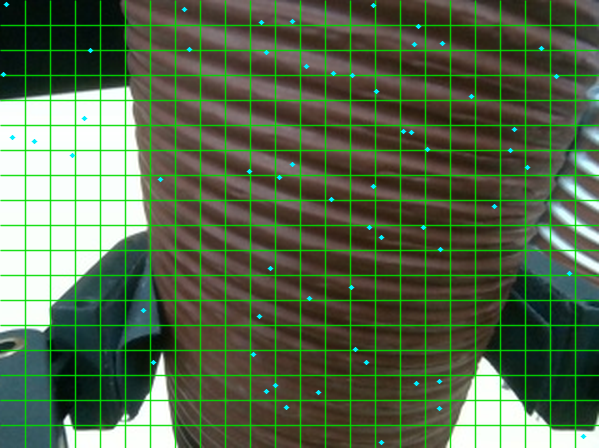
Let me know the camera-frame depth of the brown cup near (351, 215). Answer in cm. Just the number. 4.5
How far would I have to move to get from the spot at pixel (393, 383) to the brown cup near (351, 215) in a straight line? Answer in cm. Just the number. 2.7
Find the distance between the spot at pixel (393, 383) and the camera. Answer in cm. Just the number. 5.7
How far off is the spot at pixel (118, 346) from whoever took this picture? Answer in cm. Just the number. 6.0
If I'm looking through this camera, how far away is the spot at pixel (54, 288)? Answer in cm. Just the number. 22.5
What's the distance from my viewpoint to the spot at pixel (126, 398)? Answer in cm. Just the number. 6.1
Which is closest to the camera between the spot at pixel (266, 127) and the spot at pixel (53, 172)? spot at pixel (266, 127)
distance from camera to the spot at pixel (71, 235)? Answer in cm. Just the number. 26.7
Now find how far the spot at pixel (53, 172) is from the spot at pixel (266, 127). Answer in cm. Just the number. 35.7
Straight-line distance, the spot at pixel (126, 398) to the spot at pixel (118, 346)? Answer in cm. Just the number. 0.9
